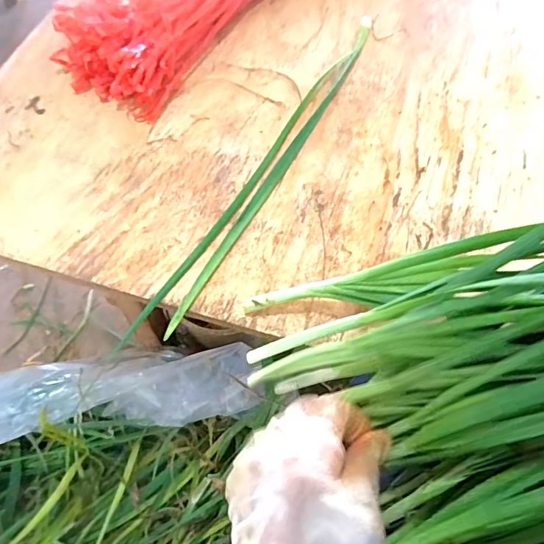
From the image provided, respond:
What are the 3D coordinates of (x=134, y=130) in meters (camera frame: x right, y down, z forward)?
(-0.109, -0.113, 0.361)

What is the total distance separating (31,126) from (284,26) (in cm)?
23.5

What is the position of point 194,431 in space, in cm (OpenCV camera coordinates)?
(-8.1, 16.8, 47.5)

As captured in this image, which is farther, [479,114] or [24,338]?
[24,338]

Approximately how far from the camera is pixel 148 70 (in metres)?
0.355

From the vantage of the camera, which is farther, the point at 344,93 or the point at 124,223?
the point at 344,93

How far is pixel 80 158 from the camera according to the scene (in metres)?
0.350

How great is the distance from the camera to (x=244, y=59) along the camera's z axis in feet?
1.287

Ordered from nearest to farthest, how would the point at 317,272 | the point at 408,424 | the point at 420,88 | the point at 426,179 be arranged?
the point at 408,424, the point at 317,272, the point at 426,179, the point at 420,88

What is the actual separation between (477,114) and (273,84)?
0.164 m

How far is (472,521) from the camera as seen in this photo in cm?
23.1

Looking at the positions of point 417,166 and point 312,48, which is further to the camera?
point 312,48

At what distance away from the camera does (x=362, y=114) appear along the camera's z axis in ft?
1.181

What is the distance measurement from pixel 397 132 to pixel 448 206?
74 mm

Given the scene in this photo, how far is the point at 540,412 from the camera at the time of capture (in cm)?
20.4

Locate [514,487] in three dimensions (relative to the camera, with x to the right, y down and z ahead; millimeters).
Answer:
(118, 104, 220)

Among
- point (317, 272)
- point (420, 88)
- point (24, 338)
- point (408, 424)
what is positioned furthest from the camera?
point (24, 338)

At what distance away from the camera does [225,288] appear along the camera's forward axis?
0.297m

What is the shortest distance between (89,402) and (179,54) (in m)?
0.290

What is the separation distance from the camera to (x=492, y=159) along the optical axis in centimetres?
33.5

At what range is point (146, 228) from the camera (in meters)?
0.320

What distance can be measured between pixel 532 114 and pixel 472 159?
2.74 inches

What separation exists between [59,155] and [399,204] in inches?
10.28
